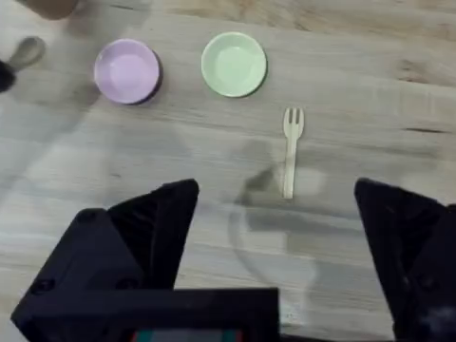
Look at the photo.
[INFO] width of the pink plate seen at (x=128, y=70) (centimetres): 8.5
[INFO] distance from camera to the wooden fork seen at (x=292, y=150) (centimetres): 43.0
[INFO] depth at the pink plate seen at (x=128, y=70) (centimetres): 43.0
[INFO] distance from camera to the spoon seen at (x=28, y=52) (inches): 17.2
